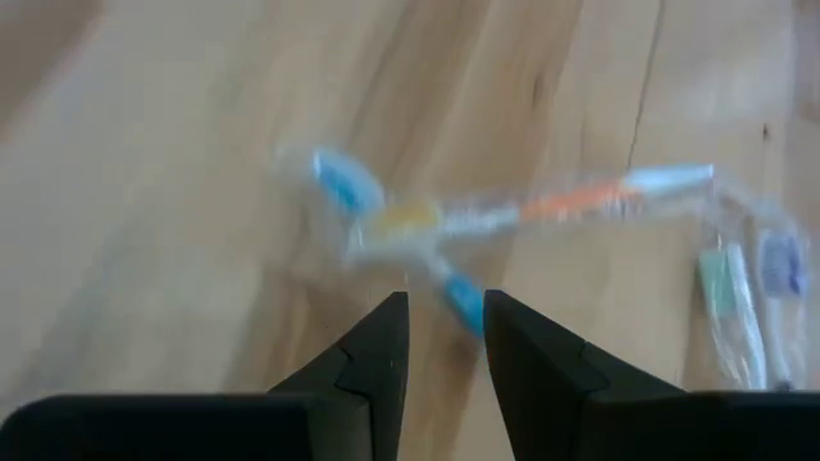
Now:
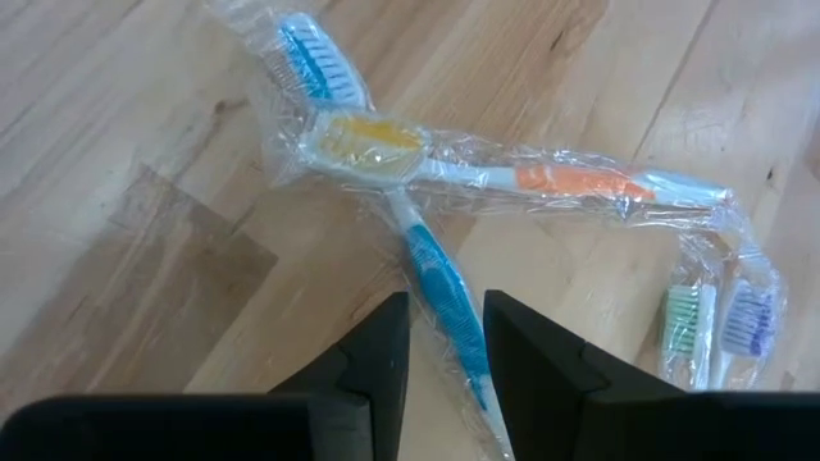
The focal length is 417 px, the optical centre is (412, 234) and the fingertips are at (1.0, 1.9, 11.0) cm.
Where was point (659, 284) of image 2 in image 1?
[689, 254]
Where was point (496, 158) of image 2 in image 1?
[500, 203]
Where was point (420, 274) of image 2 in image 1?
[464, 312]
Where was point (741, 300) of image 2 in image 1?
[769, 247]
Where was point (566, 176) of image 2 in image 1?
[561, 199]
